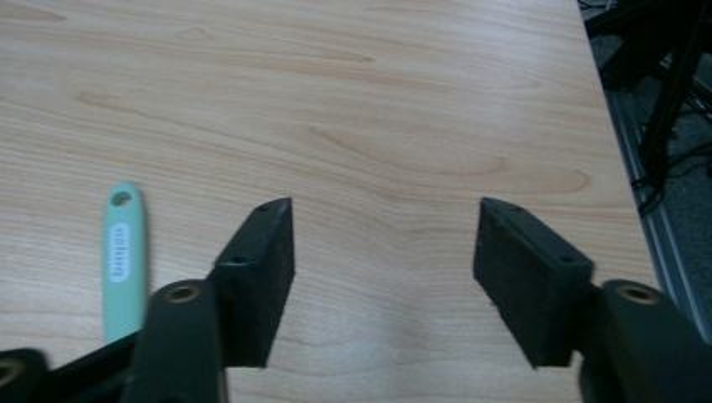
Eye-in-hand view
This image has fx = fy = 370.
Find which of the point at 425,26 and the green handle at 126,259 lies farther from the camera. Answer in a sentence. Of the point at 425,26 and the green handle at 126,259, the one sitting further away is the point at 425,26.
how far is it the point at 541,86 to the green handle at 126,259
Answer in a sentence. In the real scene, the point at 541,86 and the green handle at 126,259 are separated by 22.7 cm, point to point.
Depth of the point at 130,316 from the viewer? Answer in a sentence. Seen from the camera, the point at 130,316 lies at a depth of 12.8 cm.
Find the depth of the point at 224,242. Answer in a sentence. The camera sees the point at 224,242 at a depth of 15.0 cm.
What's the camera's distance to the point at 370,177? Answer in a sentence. In camera coordinates, the point at 370,177 has a depth of 17.1 cm.
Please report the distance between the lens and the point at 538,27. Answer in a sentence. The estimated depth of the point at 538,27 from the camera is 23.8 cm.
